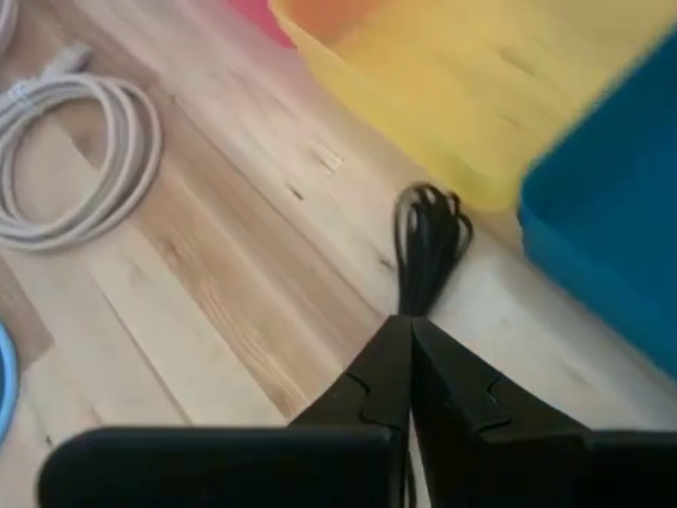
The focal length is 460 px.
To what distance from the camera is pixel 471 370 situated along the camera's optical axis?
76mm

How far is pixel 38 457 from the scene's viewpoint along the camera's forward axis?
11.39 inches

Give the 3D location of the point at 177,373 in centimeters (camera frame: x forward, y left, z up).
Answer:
(28.5, 9.8, -7.3)

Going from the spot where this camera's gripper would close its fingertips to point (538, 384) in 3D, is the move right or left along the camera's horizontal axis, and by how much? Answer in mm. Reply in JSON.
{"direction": "right", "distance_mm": 88}

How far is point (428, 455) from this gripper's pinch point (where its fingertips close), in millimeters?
30

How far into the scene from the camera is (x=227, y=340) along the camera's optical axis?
0.930ft

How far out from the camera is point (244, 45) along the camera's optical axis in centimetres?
35.2

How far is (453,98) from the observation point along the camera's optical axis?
0.30m

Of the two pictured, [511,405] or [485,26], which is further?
[485,26]

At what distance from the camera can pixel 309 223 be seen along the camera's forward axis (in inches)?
11.58

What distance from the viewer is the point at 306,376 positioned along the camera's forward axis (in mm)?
265

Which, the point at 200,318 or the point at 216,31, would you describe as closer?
the point at 200,318

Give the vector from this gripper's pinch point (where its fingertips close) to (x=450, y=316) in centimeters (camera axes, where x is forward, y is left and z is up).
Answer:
(14.8, -4.6, -1.6)

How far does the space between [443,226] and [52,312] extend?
0.27 metres

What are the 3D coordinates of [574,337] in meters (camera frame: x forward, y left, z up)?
(0.237, -0.127, -0.045)

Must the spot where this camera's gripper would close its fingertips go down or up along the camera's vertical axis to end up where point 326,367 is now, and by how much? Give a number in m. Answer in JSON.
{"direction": "down", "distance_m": 0.046}

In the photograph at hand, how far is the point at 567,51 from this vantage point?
28.4cm

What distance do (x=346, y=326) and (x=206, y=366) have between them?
8.9cm

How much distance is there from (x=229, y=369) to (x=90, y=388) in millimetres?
93

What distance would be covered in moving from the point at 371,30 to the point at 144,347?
0.868ft

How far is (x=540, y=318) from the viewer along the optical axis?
24.4 cm

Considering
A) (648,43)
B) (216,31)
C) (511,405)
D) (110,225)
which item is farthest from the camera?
(216,31)

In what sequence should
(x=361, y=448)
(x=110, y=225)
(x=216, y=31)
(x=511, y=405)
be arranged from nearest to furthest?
(x=361, y=448)
(x=511, y=405)
(x=110, y=225)
(x=216, y=31)

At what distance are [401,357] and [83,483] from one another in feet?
0.17

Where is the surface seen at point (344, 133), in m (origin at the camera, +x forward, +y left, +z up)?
(0.308, -0.005, 0.081)

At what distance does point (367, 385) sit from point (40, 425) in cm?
30.8

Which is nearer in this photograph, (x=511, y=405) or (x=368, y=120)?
(x=511, y=405)
